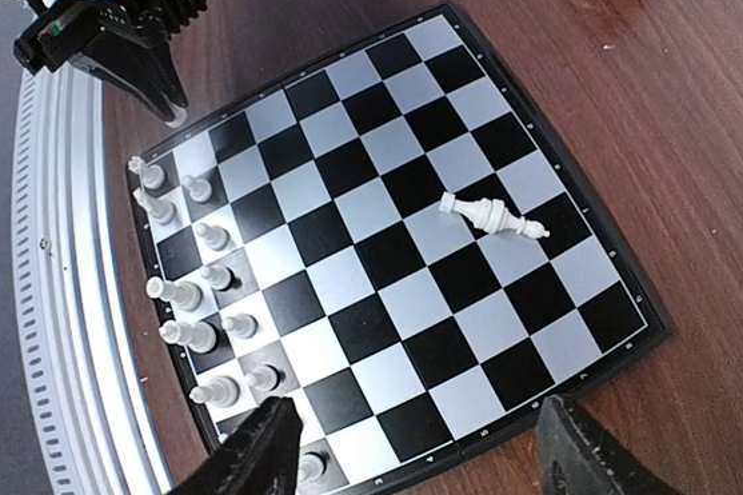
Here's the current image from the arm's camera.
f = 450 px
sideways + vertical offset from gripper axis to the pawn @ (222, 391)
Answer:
4.4in left; 4.6in down
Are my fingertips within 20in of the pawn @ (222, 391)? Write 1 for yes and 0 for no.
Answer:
1
